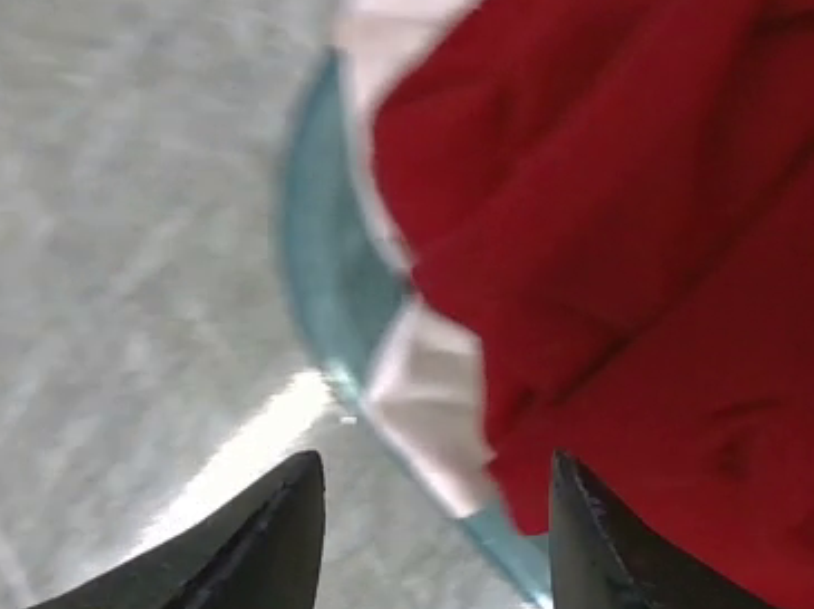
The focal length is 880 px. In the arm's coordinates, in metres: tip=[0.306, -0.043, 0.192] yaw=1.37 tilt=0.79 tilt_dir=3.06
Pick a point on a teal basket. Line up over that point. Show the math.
Teal basket: pixel (344, 295)
Spot straight below the gripper: (483, 417)
Offset right in the image: about -0.042 m
Offset up in the image: about 0.030 m
Image right, in the arm's axes = (cos(yaw), sin(yaw)) = (cos(1.37), sin(1.37)) = (0.199, 0.980)
Image up, in the arm's axes = (-sin(yaw), cos(yaw)) = (-0.980, 0.199)
Move = offset right * image right + offset up * image up = -0.042 * (0.199, 0.980) + 0.030 * (-0.980, 0.199) = (-0.038, -0.035) m
New position = tip + move = (0.306, -0.043) + (-0.038, -0.035) = (0.268, -0.078) m
Distance to move = sqrt((-0.038)^2 + (-0.035)^2) = 0.052 m
Lined up to begin with (within 0.02 m)? 0.052 >= 0.02, so no
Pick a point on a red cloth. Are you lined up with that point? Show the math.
Red cloth: pixel (790, 230)
Spot straight below the gripper: (483, 417)
Offset right in the image: about 0.064 m
Offset up in the image: about 0.043 m
Image right, in the arm's axes = (cos(yaw), sin(yaw)) = (cos(1.37), sin(1.37)) = (0.199, 0.980)
Image up, in the arm's axes = (-sin(yaw), cos(yaw)) = (-0.980, 0.199)
Move = offset right * image right + offset up * image up = 0.064 * (0.199, 0.980) + 0.043 * (-0.980, 0.199) = (-0.029, 0.071) m
New position = tip + move = (0.306, -0.043) + (-0.029, 0.071) = (0.277, 0.028) m
Distance to move = sqrt((-0.029)^2 + 0.071^2) = 0.077 m
Lined up (within 0.02 m)? 0.077 >= 0.02, so no
